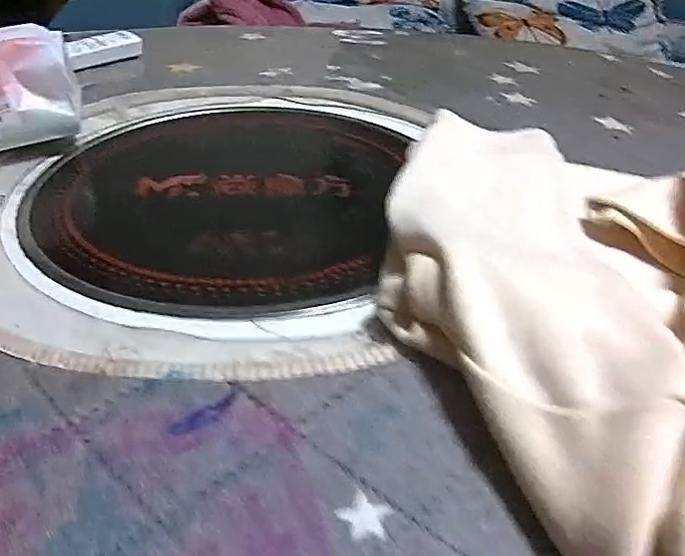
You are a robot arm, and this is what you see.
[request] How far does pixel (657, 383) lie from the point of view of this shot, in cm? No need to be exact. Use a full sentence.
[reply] The z-distance from the camera to pixel (657, 383) is 20cm.
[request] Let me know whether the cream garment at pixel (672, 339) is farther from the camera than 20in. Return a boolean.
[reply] False
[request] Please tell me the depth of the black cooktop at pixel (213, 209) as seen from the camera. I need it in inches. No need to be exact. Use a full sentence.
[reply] From where the picture was taken, the black cooktop at pixel (213, 209) is about 14in away.
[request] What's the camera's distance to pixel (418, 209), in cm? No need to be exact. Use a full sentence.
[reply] The camera is separated from pixel (418, 209) by 32cm.
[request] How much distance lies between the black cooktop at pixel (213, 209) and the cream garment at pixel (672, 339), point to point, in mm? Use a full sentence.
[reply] The distance separating the black cooktop at pixel (213, 209) and the cream garment at pixel (672, 339) is roughly 230mm.
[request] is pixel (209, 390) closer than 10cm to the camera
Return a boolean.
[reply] False
